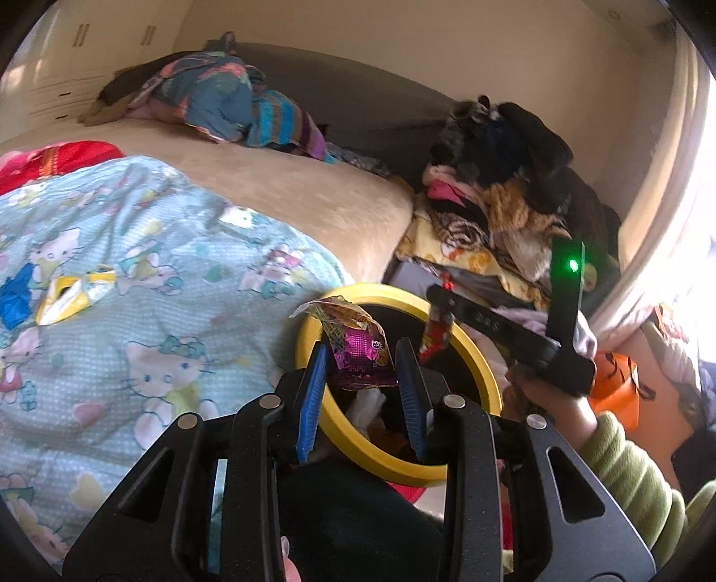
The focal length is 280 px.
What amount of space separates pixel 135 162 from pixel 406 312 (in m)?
0.65

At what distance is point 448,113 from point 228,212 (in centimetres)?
142.5

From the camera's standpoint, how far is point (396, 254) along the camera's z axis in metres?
1.07

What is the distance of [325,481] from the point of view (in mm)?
187

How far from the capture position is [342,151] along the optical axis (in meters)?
1.36

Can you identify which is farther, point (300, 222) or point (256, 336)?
point (300, 222)

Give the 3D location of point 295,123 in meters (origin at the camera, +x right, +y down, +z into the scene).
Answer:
(-0.264, -0.682, 1.003)

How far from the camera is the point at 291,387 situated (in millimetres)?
85

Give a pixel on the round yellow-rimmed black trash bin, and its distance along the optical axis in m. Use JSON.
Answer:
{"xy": [485, 381], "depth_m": 0.339}

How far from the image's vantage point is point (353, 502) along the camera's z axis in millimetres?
167

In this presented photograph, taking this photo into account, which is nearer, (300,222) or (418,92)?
(300,222)

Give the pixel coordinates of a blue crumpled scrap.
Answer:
(16, 300)

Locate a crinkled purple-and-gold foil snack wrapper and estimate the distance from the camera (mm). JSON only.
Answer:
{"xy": [358, 353], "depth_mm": 124}

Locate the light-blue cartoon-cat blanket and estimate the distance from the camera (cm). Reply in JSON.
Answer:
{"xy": [170, 278], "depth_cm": 28.0}

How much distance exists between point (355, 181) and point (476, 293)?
66.3 centimetres

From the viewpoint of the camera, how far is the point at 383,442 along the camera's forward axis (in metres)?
0.41

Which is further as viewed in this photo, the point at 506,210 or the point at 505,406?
the point at 506,210

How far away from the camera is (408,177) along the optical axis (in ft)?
4.80

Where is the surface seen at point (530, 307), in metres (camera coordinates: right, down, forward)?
(0.706, 0.093, 0.971)

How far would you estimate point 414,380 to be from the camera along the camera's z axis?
0.295 feet

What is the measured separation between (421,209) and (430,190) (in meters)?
0.11

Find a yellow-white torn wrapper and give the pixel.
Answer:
[74,293]
